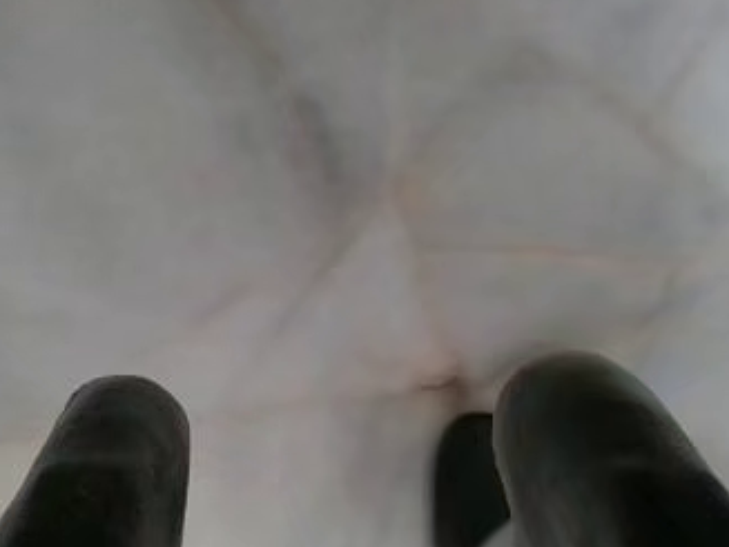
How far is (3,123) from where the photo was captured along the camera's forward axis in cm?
62.0

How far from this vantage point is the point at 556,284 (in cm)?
62.8

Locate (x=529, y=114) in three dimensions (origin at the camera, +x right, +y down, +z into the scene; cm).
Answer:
(11.0, -10.5, 63.9)

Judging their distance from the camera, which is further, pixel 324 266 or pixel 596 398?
pixel 324 266

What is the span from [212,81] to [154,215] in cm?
9.9

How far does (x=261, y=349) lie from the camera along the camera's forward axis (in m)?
0.62

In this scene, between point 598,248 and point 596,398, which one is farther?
point 598,248

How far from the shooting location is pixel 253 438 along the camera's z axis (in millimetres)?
612

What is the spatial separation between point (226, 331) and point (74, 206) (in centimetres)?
13.5

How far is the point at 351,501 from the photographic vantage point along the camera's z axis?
612 millimetres

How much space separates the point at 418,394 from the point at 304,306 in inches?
3.83

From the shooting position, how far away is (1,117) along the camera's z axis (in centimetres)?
62.0

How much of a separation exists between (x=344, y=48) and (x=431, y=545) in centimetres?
34.4

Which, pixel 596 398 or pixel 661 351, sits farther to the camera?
pixel 661 351

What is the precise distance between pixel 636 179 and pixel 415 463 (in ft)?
0.80

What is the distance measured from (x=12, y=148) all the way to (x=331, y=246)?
23.0 cm

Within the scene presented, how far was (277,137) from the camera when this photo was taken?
2.059ft

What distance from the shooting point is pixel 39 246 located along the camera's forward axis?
615 mm

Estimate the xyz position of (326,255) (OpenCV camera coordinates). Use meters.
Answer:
(-0.026, -0.011, 0.623)

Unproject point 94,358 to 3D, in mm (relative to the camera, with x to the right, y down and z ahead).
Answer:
(-186, 58, 611)

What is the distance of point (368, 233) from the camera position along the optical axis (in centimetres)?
62.6
